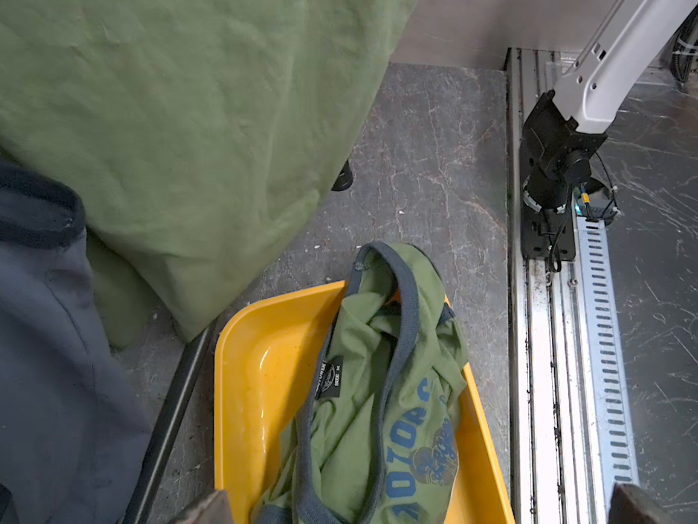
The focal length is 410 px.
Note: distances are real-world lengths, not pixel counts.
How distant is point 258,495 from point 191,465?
86 millimetres

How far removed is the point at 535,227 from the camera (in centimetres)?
52.6

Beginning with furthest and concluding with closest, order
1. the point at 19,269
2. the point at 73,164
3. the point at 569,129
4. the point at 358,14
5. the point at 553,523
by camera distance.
the point at 569,129 → the point at 553,523 → the point at 358,14 → the point at 73,164 → the point at 19,269

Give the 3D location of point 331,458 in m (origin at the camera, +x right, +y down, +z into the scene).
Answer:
(-0.013, 0.162, 0.356)

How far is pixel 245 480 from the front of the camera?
1.331ft

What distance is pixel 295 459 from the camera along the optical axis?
0.369 meters

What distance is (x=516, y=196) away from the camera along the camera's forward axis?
56.3cm

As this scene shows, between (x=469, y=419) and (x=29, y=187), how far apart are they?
36.1 cm

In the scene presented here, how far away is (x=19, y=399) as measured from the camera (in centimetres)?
27.5

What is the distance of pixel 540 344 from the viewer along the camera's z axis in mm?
458

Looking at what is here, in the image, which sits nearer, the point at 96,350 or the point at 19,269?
the point at 19,269

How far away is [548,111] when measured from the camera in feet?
1.435

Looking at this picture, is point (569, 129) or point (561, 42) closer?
point (569, 129)

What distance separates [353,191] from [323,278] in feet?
0.456

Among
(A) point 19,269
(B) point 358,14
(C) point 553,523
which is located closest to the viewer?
(A) point 19,269

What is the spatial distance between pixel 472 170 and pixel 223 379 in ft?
1.409

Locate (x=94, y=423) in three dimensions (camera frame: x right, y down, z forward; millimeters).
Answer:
(-204, 126, 370)

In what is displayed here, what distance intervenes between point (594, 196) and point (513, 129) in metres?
0.167

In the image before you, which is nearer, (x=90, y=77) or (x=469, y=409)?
(x=90, y=77)

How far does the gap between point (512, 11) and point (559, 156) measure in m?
0.383

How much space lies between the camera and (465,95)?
26.80 inches

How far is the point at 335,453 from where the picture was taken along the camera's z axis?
1.170 ft

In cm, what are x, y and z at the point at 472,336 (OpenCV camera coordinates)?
(15.3, 8.5, 47.5)
